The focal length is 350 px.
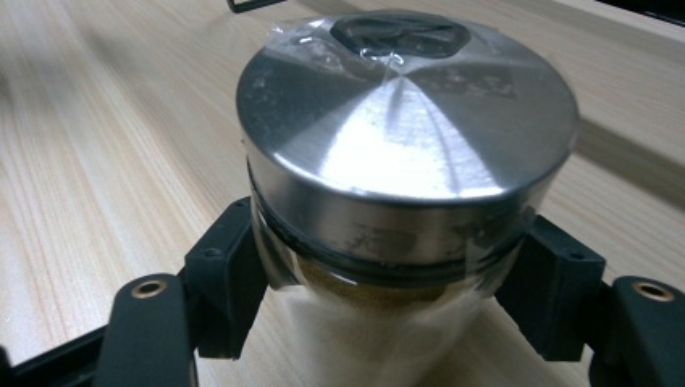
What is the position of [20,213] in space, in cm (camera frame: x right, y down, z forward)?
(-14.6, 0.9, 15.8)

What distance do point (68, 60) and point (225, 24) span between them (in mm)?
115

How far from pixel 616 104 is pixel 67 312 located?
0.313 metres

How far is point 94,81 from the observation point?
0.229m

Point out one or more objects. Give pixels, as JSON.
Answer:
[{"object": "jar", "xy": [364, 321]}, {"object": "metal lid", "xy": [409, 121]}]

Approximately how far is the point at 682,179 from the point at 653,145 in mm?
27

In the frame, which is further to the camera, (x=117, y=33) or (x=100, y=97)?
(x=117, y=33)

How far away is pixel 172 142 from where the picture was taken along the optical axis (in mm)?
191

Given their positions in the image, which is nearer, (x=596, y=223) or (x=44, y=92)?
(x=596, y=223)

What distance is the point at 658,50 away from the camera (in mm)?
277

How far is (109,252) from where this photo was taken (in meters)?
0.146

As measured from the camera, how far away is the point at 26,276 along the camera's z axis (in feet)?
0.452

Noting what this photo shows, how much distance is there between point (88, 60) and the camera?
24.7cm

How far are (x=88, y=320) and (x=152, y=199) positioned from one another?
0.189ft

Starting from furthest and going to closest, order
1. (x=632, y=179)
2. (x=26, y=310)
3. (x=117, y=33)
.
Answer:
(x=117, y=33) → (x=632, y=179) → (x=26, y=310)

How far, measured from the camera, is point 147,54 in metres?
0.255

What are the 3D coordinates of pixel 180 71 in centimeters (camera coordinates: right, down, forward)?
(-11.1, -8.3, 24.0)

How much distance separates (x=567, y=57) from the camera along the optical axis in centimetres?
26.7
